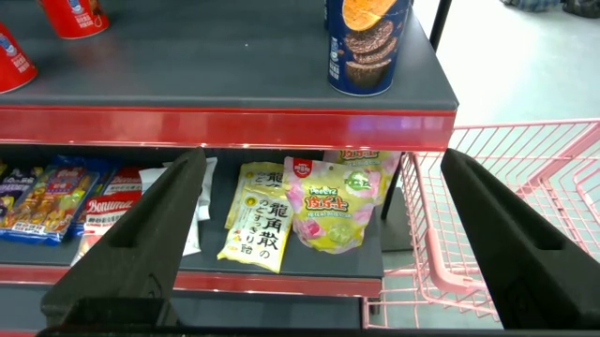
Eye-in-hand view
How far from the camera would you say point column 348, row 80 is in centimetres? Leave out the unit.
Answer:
28.5
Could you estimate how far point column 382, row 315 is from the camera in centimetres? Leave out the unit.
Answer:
96.6
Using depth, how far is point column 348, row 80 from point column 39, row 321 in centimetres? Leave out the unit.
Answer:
114.9
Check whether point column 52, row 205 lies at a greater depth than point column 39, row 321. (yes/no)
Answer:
No
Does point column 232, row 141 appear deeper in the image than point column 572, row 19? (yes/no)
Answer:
No
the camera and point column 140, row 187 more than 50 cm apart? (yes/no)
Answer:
Yes
